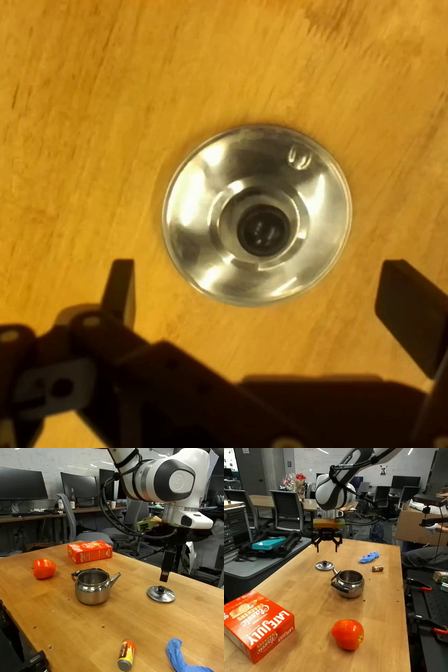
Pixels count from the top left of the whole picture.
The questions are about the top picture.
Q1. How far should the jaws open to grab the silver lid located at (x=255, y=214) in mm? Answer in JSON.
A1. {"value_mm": 94}

